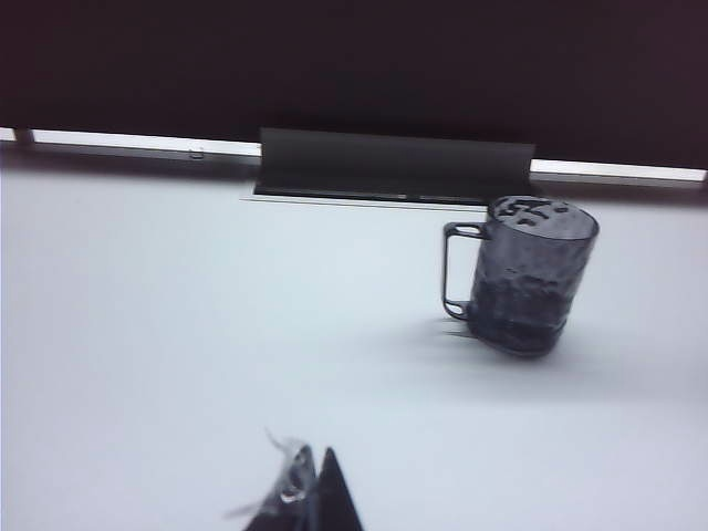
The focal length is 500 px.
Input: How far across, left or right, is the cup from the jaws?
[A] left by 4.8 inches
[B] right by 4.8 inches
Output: B
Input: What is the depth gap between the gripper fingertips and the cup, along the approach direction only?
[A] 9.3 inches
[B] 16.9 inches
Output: A
